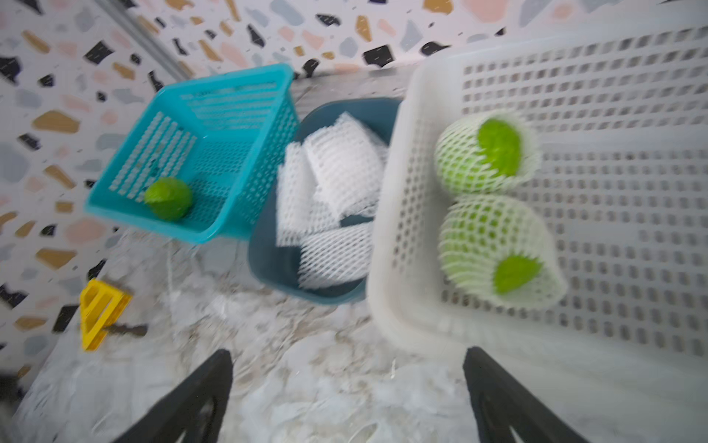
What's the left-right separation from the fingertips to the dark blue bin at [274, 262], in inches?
For the dark blue bin at [274, 262]: 3.8in left.
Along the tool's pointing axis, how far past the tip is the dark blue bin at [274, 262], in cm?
19.1cm forward.
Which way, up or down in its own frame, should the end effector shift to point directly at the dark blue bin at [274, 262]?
The gripper should go down.
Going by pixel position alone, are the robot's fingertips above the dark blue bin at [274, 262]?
No.
